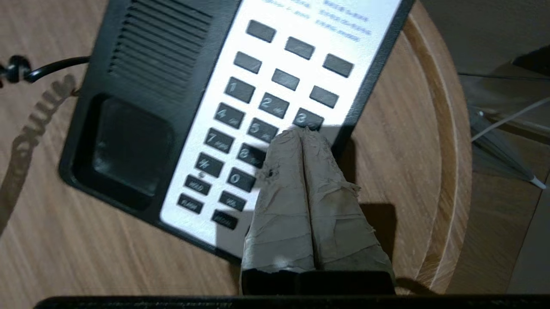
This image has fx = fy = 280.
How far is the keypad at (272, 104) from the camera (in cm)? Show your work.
Physical span ≈ 1.4 cm
Opposite edges: (261, 99), (286, 111)
Span in the image = √((286 − 261)² + (111 − 99)²) = 28 px
Depth = focal length × physical span / span in the image = 280 × 1.4 / 28 = 14.0 cm
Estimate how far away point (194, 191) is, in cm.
16.1
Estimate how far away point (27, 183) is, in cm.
20.3
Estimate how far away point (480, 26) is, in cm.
40.0
